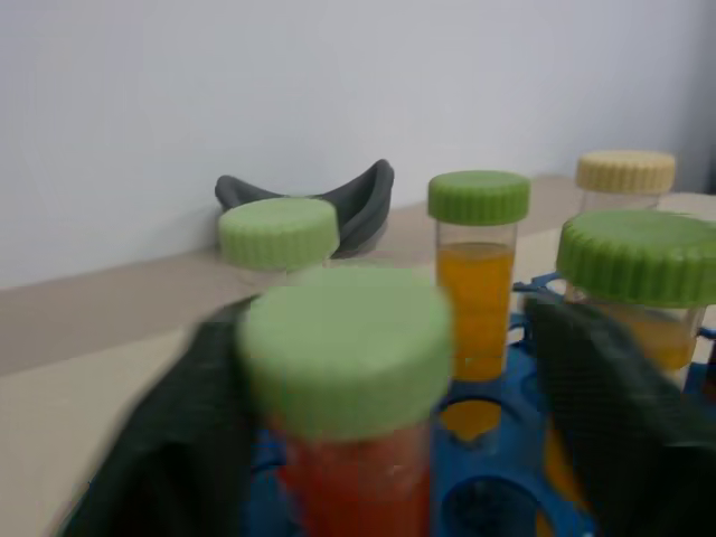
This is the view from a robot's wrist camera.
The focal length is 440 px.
Question: Looking at this photo, what's the depth of the surface at (x=71, y=278)? Use a full sentence.
Answer: The estimated depth of the surface at (x=71, y=278) from the camera is 16.4 inches.

Question: whats closer to the camera the surface at (x=276, y=384) or the surface at (x=459, y=275)
Use a full sentence.
Answer: Comparing the surface at (x=276, y=384) with the surface at (x=459, y=275), the nearer to the camera is the surface at (x=276, y=384).

Question: I'd like the distance from the camera to the surface at (x=262, y=248). Use a full sentence.
Answer: The camera depth at the surface at (x=262, y=248) is 4.4 inches.

Question: Can you tell me whether the surface at (x=520, y=417) or the surface at (x=679, y=129) is closer to the camera? Use a full sentence.
Answer: Between the surface at (x=520, y=417) and the surface at (x=679, y=129), the one more in the foreground is the surface at (x=520, y=417).

Question: How far is the surface at (x=444, y=262) from me, looking through this camera? Use a full sentence.
Answer: From where the picture was taken, the surface at (x=444, y=262) is about 6.0 inches away.

Question: I want to know how far the surface at (x=444, y=262) is from the surface at (x=679, y=129). Use a full sentence.
Answer: A string stretched from the surface at (x=444, y=262) to the surface at (x=679, y=129) would measure 37.5 inches.

